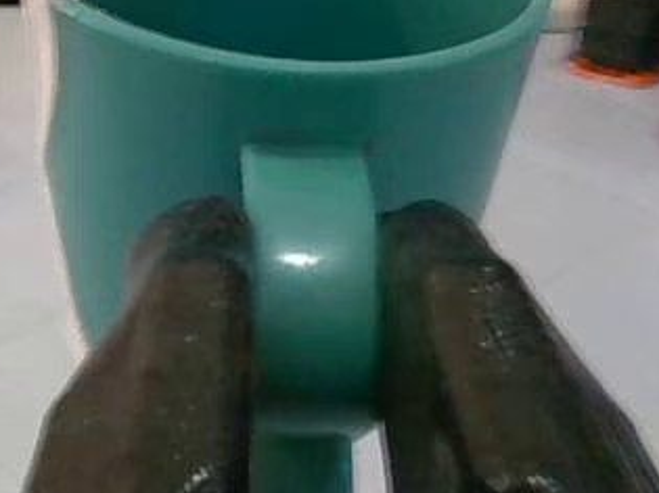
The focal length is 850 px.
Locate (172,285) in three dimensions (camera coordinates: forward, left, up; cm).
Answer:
(7.3, 1.4, -0.3)

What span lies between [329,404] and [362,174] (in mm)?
27

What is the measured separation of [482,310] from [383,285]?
14 millimetres

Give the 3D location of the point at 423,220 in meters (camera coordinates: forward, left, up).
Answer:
(0.090, -0.010, 0.003)

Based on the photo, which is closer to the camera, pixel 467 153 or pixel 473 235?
pixel 473 235

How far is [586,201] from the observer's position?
388 mm

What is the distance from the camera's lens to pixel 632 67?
52.0cm

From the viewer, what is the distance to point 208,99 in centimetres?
9.6

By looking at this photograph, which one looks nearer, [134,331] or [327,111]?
[134,331]

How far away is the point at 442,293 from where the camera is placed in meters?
0.075

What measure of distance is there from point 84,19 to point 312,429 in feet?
0.182

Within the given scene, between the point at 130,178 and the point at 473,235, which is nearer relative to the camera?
the point at 473,235

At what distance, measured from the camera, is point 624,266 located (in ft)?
1.118

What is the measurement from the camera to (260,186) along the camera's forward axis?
0.093 meters

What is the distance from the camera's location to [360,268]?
85 millimetres

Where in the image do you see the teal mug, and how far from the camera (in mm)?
(285, 88), 95 mm

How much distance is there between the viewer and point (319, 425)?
3.43 inches

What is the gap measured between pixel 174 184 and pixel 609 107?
16.95 inches
